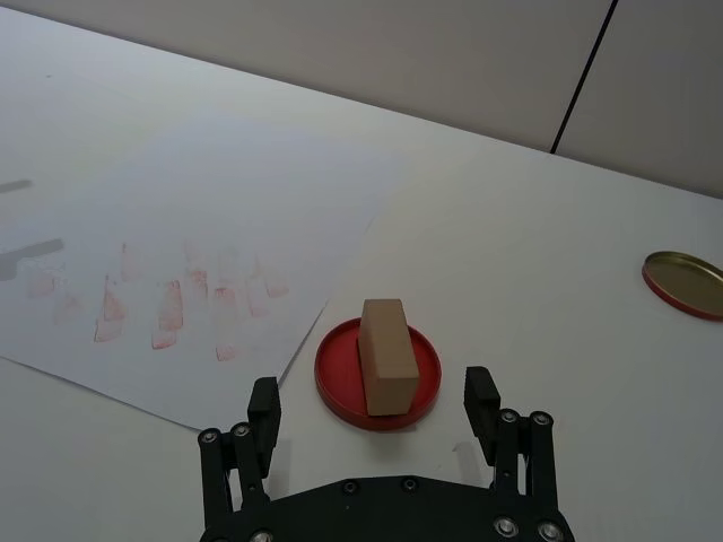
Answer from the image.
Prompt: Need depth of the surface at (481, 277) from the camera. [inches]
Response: approximately 12.1 in

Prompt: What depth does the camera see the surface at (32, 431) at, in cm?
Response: approximately 19.0 cm

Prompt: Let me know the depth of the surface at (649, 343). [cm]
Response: approximately 27.9 cm

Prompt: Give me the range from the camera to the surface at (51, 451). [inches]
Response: approximately 7.3 in

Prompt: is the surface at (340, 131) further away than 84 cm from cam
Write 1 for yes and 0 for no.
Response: 0

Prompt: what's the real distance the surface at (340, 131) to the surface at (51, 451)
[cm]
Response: approximately 34.9 cm

